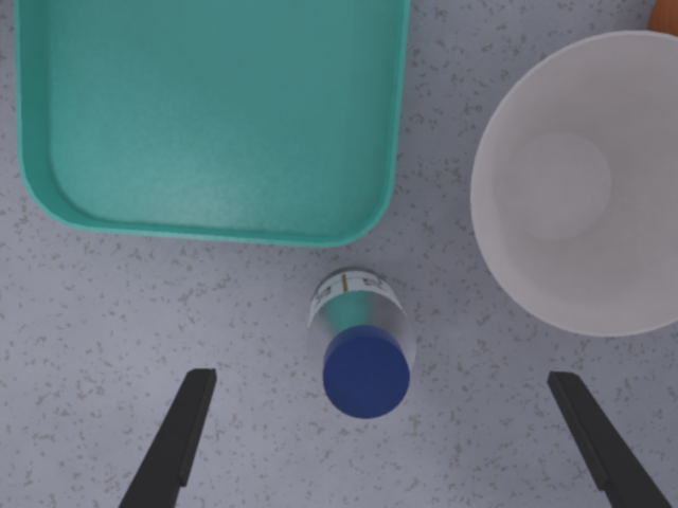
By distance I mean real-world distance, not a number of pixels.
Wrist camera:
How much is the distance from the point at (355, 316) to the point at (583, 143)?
around 5.9 in
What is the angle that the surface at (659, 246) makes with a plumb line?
around 29°
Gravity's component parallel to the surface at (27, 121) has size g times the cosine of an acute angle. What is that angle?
around 1°
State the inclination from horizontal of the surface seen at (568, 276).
around 60°
